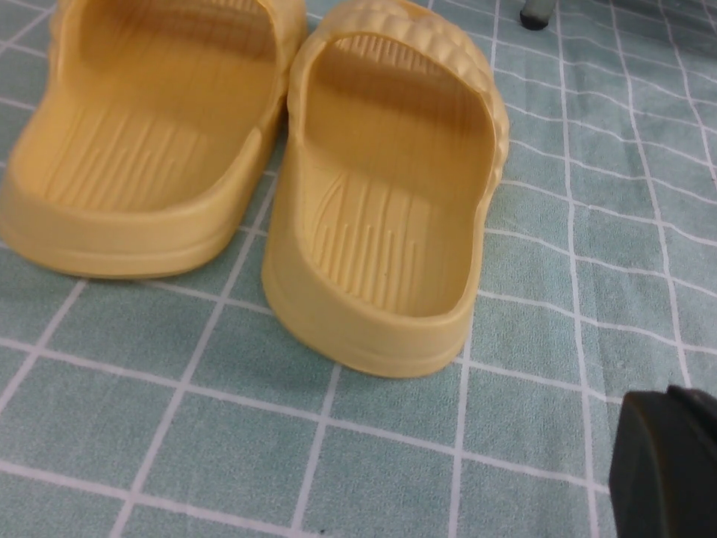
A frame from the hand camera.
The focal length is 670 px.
(1) Going by depth from the camera, is point (572, 335) the nearer one relative to point (369, 50)? (yes/no)
Solution: Yes
(2) Estimate how far the yellow slides at (369, 195) lies from point (572, 335) in the physical scene. Give it in m.
Solution: 0.105 m
(3) The yellow slides at (369, 195) is how far from the camera (m)?
Solution: 0.292 m
